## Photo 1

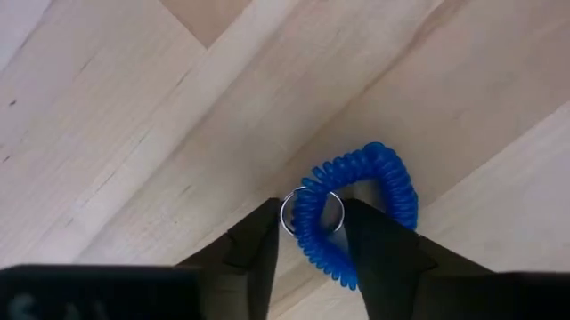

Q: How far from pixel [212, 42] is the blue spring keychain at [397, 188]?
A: 7.6 centimetres.
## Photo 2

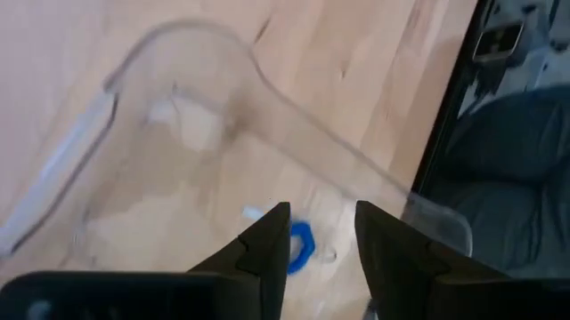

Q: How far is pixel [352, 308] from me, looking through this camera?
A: 31.4 centimetres.
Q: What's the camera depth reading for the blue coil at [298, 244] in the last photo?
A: 26.8 centimetres.
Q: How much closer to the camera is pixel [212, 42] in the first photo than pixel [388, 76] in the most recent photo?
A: 21.7 centimetres.
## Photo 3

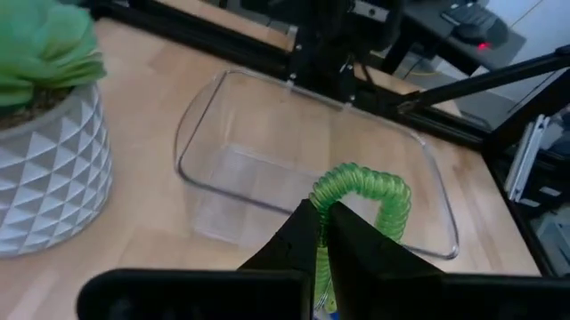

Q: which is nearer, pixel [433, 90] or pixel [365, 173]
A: Pixel [365, 173].
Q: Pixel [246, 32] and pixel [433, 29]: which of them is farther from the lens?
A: Pixel [433, 29].
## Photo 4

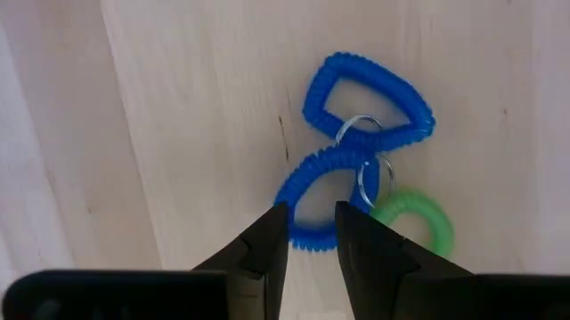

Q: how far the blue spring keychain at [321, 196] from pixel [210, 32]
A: 9.5 centimetres.
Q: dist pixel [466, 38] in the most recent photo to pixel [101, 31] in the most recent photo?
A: 17.1 centimetres.
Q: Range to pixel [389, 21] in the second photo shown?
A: 30.5 centimetres.
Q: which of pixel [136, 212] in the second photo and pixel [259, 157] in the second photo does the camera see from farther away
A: Pixel [259, 157] in the second photo.
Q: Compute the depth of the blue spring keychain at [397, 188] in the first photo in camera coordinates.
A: 9.0 centimetres.
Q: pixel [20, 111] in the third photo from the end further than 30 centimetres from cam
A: Nope.
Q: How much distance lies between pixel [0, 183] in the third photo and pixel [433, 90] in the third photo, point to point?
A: 53.7 centimetres.
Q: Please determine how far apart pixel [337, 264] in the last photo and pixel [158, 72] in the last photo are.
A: 13.3 centimetres.
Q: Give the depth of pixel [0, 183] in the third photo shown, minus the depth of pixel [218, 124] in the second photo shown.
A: -7.4 centimetres.
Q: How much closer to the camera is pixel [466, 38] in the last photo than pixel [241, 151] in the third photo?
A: 22.8 centimetres.
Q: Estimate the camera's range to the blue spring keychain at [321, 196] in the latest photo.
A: 14.6 centimetres.
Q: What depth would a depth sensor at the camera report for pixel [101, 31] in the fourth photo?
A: 13.6 centimetres.
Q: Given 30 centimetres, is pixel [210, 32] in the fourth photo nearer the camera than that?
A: Yep.
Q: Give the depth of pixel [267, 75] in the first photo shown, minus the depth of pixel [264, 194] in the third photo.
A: -23.3 centimetres.
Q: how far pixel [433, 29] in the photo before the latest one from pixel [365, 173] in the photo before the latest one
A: 87.5 centimetres.
